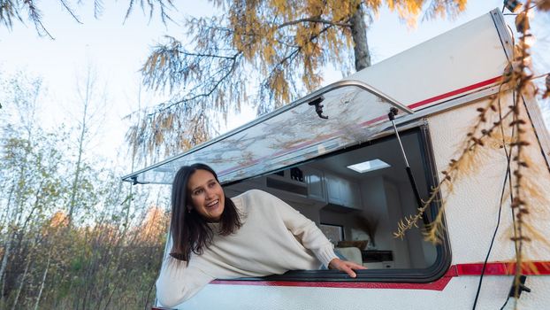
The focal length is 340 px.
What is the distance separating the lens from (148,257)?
17.7 ft

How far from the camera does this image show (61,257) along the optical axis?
4484 mm

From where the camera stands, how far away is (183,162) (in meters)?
2.88

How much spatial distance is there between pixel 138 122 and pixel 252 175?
234 centimetres

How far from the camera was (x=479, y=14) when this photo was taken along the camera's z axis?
5.57ft

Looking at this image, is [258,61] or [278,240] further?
[258,61]

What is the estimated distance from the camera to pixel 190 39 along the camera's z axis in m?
4.91

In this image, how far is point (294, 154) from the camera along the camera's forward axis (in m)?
2.71

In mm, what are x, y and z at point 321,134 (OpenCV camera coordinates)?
(320, -143, 2367)

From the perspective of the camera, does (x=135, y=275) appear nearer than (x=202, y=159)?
No

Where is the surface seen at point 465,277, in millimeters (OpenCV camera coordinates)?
(816, 525, 1472)

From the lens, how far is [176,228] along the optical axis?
216 cm

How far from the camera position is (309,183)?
5102 mm

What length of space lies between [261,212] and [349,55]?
3.76 meters

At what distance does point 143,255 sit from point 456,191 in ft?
16.2

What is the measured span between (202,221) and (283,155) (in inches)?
34.7

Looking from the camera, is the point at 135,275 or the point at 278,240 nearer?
the point at 278,240

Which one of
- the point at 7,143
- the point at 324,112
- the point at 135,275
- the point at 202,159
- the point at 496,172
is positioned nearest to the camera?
the point at 496,172

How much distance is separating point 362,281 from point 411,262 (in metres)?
4.07

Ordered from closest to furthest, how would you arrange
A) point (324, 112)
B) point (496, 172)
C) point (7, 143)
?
point (496, 172)
point (324, 112)
point (7, 143)

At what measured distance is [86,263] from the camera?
15.5 feet

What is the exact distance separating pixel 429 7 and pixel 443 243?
143 inches

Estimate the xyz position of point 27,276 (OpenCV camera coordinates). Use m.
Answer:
(-3.06, 1.51, 4.26)
